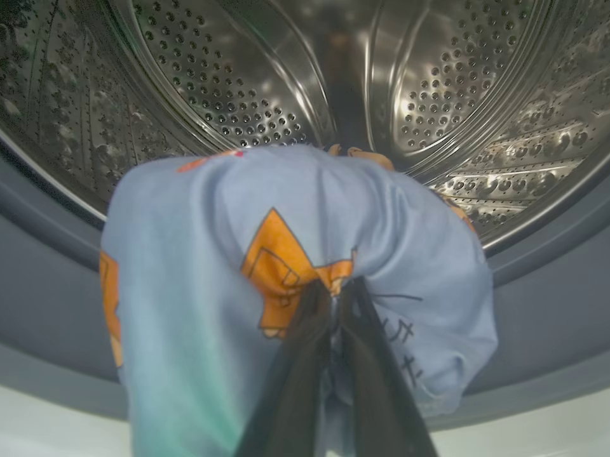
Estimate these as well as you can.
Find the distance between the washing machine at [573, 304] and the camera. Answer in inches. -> 3.9 in
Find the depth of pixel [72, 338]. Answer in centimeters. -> 12.4 cm
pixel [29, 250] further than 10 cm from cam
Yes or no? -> yes
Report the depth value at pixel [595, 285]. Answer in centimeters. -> 9.5 cm
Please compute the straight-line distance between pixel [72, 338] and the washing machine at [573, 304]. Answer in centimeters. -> 18.4 cm
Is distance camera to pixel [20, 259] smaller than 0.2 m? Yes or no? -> yes
